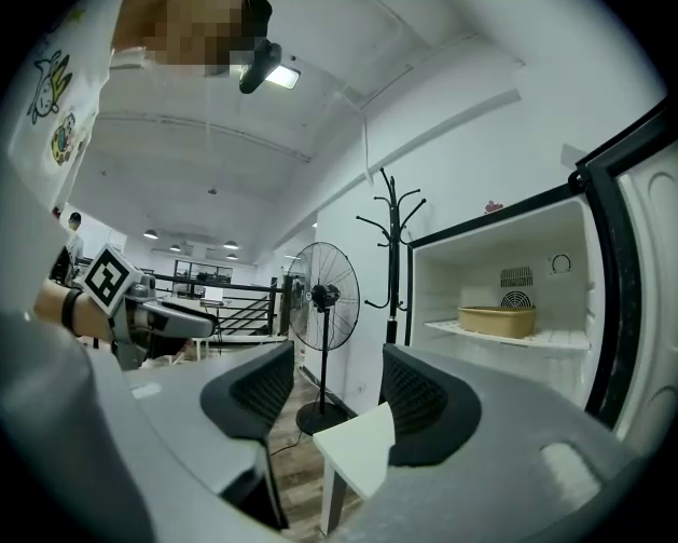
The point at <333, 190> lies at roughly 171 cm from the camera.
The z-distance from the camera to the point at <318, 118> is 175 cm.
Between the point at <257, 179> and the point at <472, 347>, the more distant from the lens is the point at <257, 179>.
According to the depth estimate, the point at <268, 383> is 7 cm from the camera.
